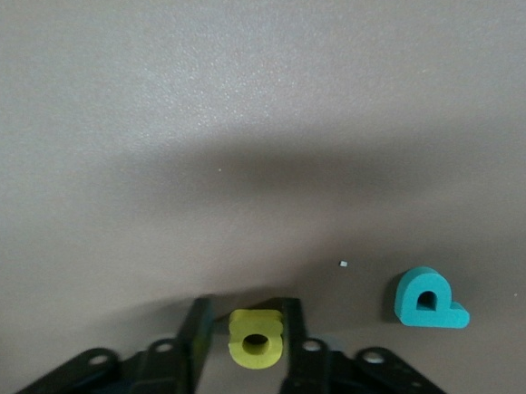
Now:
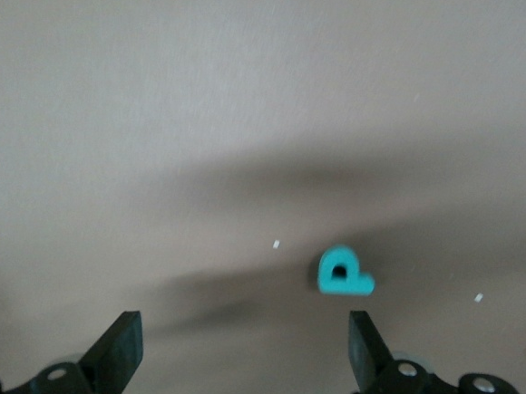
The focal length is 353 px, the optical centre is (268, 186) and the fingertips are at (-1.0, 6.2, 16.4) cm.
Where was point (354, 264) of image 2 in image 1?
[445, 292]
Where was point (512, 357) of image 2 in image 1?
out of view
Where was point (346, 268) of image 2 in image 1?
[435, 297]
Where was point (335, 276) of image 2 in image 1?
[420, 306]
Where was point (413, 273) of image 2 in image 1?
[517, 302]
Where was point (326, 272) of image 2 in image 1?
[409, 300]
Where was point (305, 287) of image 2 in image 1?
[380, 318]
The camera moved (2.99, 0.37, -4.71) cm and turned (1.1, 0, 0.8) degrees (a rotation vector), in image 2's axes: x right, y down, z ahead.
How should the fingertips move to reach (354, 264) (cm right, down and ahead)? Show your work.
Same point in image 1: (445, 292)
Lens distortion: small
Without the rotation = (445, 292) rotated by (-1.1, 0, -0.8) degrees = (448, 297)
Parallax in x = 448 - 354 = 94 px
Pixels from centre = 448 - 268 = 180 px
Depth = (focal length × move right - pixels from centre × move ahead) / parallax = (353 × 2.99 - 180 × (-4.71)) / 94 = (1055.47 - (-847.8)) / 94 = 1903.27 / 94 = 20.2 cm
Right of the camera = (x - centre x) × depth / focal length = (354 - 268) × 20.2 / 353 = 4.9 cm
Down from the camera = (y - centre y) × depth / focal length = (264 - 186) × 20.2 / 353 = 4.5 cm
From the fingertips = (right, down, depth) - fingertips = (4.9, 4.5, 20.2) - (-1.0, 6.2, 16.4) = (5.9, -1.7, 3.8) cm
Would closing now pinch that exact spot? no
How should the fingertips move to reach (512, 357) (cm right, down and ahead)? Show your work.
Same point in image 1: out of view, so can't triangulate
Depth by eye ≈ 21.6 cm
Right of the camera ≈ 15.1 cm
Down from the camera ≈ 10.6 cm
From the fingertips = (right, down, depth) - fingertips = (15.1, 10.6, 21.6) - (-1.0, 6.2, 16.4) = (16.1, 4.4, 5.2) cm
Would closing now pinch that exact spot? no
